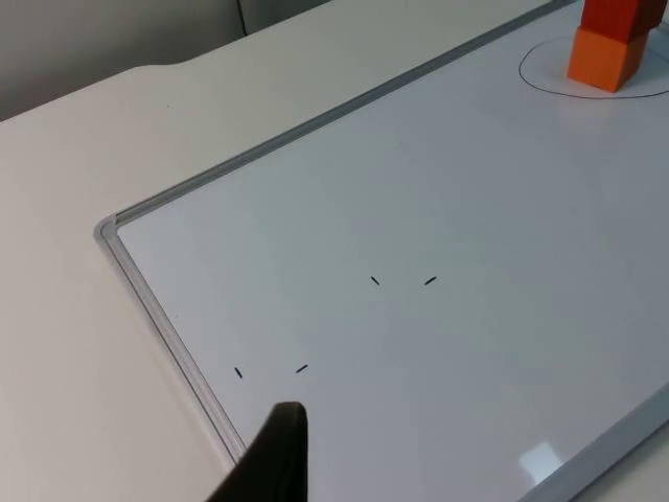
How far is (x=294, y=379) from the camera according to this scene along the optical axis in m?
0.44

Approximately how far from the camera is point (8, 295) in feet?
1.72

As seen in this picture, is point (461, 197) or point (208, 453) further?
point (461, 197)

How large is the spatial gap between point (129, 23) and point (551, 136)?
0.49m

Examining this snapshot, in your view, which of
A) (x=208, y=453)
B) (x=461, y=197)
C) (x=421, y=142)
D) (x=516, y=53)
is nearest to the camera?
(x=208, y=453)

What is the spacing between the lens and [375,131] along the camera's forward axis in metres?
0.60

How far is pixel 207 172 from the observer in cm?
59.3

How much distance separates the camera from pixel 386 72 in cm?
67.5

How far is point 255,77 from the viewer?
695 mm

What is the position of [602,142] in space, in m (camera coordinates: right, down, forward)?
(0.230, -0.104, 0.562)

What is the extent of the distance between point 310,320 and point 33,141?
38.6cm

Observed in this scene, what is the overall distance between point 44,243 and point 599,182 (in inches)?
18.62

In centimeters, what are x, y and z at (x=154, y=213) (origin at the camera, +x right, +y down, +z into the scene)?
(-16.1, -4.3, 56.4)

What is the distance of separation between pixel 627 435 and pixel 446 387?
11.1cm

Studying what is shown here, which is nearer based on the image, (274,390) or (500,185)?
(274,390)

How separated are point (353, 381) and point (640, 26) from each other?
39.9 cm

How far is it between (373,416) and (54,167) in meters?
0.41

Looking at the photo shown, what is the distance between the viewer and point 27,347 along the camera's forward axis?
48.7 centimetres

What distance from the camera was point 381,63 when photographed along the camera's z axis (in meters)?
0.69

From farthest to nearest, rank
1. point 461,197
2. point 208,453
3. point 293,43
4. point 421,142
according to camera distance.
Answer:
point 293,43 → point 421,142 → point 461,197 → point 208,453

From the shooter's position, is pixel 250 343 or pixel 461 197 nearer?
pixel 250 343

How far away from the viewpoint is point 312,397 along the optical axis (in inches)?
16.91

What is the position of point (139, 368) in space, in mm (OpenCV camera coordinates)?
(-143, 76, 464)
